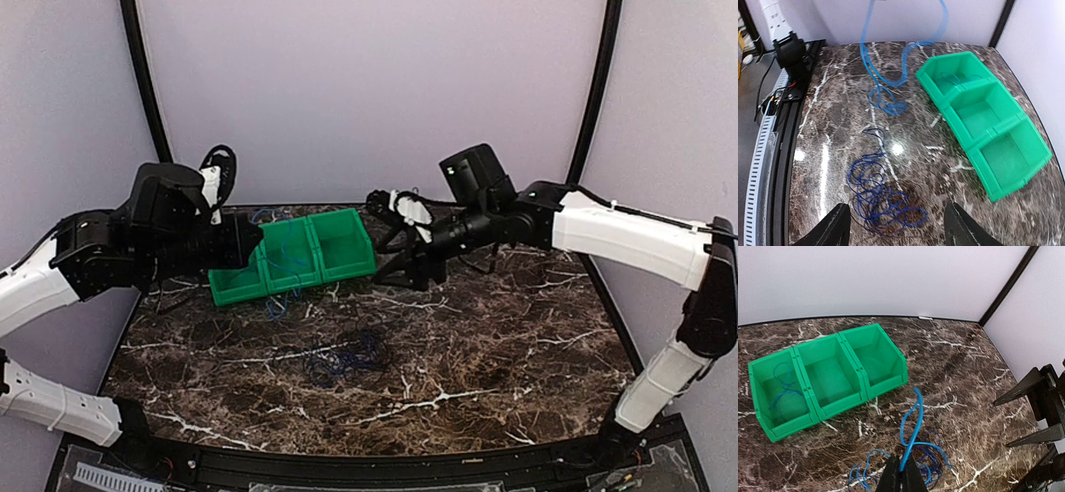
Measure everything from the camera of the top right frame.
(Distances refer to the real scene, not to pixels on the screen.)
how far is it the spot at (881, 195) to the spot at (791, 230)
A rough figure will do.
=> roughly 0.20 metres
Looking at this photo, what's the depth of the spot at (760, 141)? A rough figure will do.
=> roughly 0.35 metres
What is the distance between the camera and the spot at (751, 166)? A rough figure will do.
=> roughly 0.32 metres
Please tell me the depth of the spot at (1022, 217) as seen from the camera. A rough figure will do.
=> roughly 0.29 metres
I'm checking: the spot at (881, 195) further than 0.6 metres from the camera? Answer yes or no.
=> no
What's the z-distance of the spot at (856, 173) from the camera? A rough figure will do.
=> roughly 0.34 metres
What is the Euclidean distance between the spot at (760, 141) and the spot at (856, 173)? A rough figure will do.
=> roughly 0.27 metres
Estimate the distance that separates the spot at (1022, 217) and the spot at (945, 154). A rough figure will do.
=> roughly 0.24 metres
